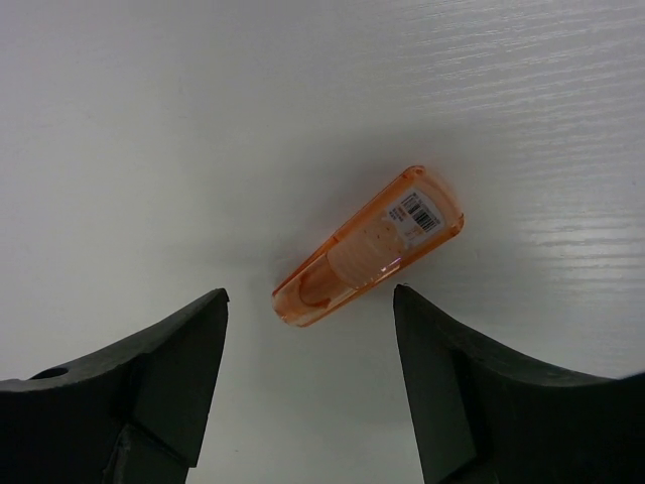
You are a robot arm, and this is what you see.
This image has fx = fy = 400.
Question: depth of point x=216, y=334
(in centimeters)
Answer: 13.3

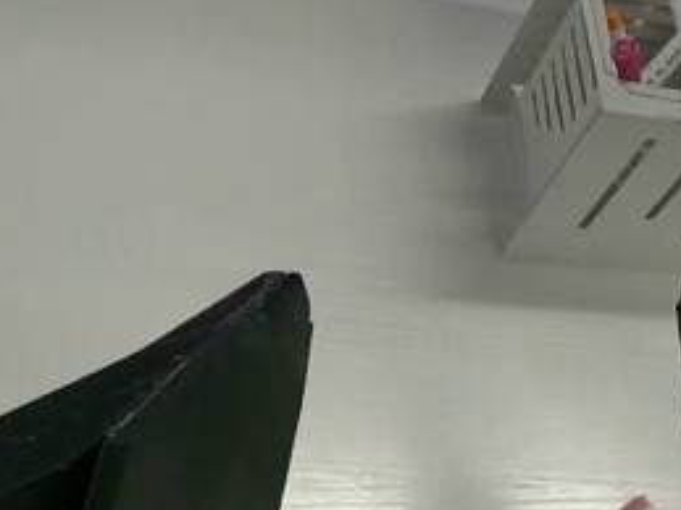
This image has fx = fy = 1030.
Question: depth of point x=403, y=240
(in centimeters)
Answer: 52.6

